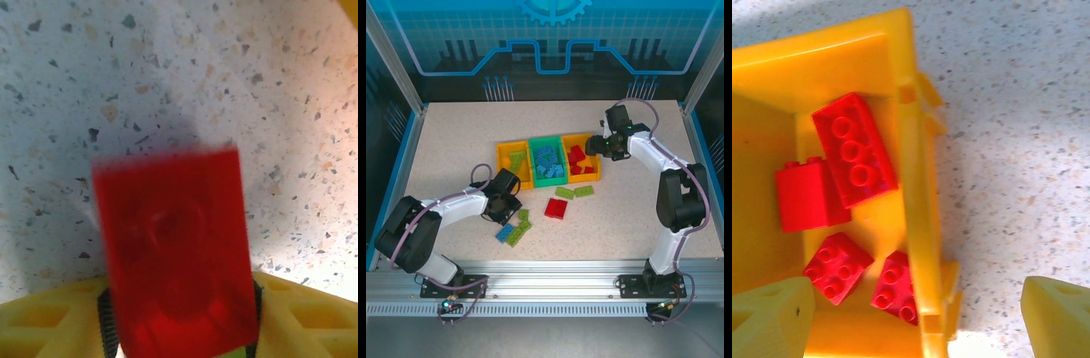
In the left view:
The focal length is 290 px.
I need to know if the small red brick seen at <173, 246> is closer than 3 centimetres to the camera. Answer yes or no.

no

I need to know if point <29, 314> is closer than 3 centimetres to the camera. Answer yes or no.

no

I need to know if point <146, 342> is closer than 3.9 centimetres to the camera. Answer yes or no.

no

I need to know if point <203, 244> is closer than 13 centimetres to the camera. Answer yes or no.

yes

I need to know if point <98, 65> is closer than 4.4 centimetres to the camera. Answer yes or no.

no

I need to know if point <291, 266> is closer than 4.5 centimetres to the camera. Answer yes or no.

no

